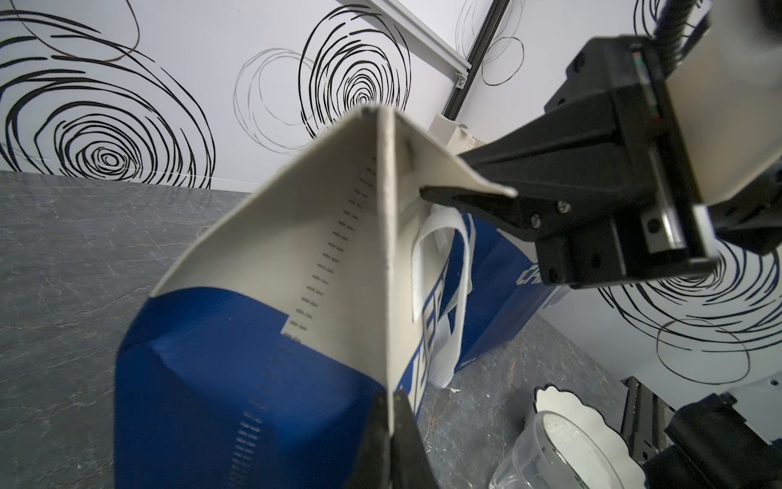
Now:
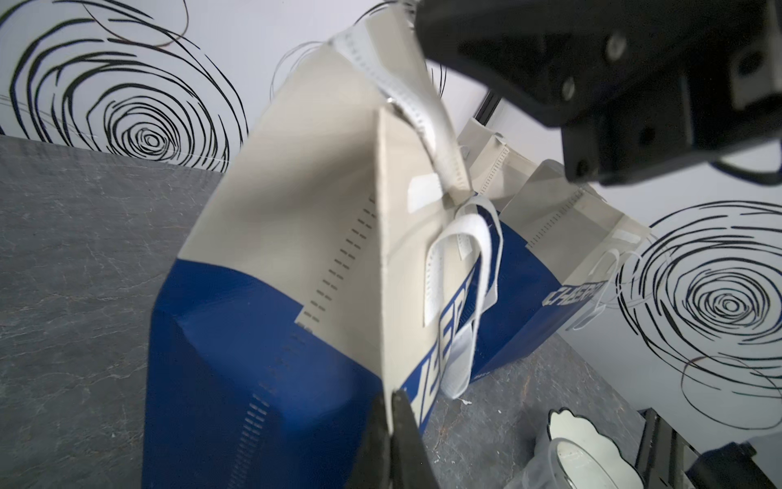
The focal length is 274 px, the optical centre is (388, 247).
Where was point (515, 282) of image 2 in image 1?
[489, 266]
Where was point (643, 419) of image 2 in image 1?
[625, 387]
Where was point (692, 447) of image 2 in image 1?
[671, 407]
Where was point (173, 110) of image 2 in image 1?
[131, 126]
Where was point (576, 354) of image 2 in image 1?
[558, 333]
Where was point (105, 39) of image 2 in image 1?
[49, 57]
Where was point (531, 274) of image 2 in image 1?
[503, 256]
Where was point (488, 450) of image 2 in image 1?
[478, 434]
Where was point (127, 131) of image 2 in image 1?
[82, 151]
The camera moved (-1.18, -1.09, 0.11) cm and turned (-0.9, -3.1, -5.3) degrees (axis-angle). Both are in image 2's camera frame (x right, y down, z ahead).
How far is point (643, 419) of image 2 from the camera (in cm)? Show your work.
Match in image 1: (625, 387)
Lens distortion: small, but non-square pixels can throw off triangulation
Depth ≈ 54.0 cm
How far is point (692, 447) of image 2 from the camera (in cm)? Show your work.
Match in image 1: (671, 407)
Lens distortion: small, but non-square pixels can throw off triangulation
Depth ≈ 52.6 cm
